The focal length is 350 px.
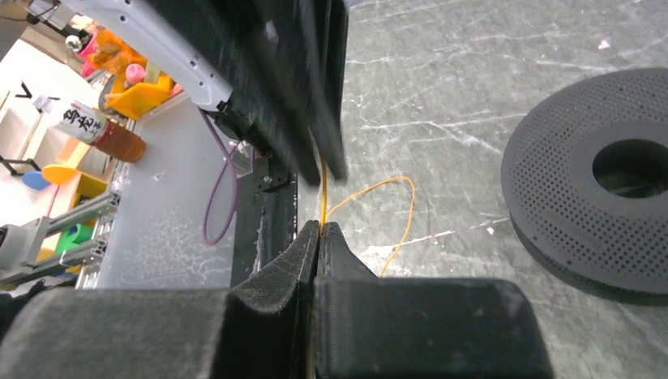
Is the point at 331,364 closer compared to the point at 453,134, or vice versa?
the point at 331,364

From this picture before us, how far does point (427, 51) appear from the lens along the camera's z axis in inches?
21.26

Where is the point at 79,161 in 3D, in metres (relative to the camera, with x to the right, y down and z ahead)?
(-1.519, -0.164, 2.086)

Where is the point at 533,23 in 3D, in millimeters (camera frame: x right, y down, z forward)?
(268, -223, 465)

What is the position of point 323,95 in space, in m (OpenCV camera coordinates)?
(-0.004, -0.034, 0.127)

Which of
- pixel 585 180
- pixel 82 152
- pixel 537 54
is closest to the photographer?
pixel 585 180

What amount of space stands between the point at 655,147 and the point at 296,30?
329mm

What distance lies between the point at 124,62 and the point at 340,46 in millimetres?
997

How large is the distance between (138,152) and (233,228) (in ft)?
1.448

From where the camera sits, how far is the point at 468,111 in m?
0.458

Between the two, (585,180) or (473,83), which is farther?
(473,83)

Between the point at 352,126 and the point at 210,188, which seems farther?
the point at 210,188

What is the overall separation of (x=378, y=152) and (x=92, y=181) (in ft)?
7.227

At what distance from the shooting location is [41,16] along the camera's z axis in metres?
0.772

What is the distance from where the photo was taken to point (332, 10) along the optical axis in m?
0.147

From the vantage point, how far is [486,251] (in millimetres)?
375

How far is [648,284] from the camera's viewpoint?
9.78 inches

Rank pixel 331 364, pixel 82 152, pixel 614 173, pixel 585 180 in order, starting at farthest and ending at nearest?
1. pixel 82 152
2. pixel 614 173
3. pixel 585 180
4. pixel 331 364

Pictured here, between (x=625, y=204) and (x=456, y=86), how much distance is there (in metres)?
0.269

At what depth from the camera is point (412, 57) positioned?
1.810ft

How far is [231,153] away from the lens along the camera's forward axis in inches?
26.38

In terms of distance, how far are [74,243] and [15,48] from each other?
7.906 feet

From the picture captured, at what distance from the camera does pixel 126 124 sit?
97.2 cm
